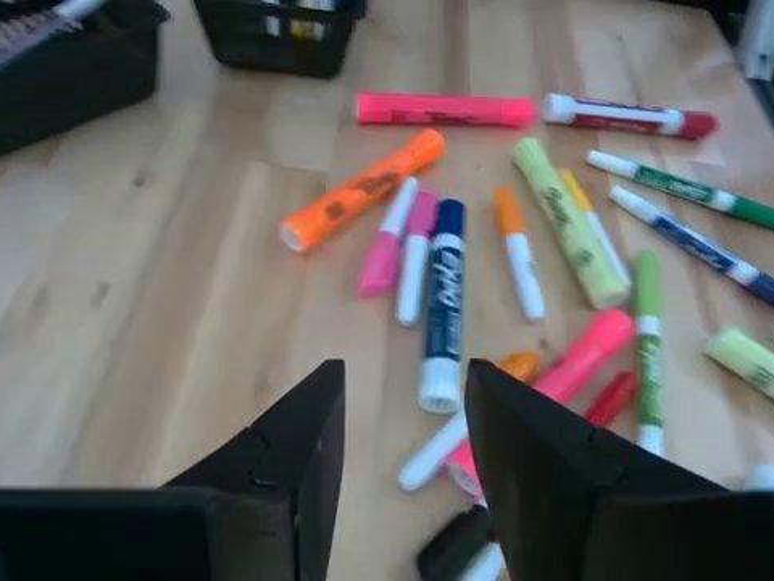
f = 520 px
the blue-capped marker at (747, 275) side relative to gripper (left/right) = Right
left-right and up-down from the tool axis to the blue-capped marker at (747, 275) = 20.1cm to the right, 3.1cm down
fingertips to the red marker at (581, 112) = 13.5cm to the right, 5.2cm up, 27.1cm forward
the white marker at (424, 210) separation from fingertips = 18.6cm
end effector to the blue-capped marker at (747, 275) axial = 17.5cm
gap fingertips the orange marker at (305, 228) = 16.9cm
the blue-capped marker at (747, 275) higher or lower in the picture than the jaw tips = Higher
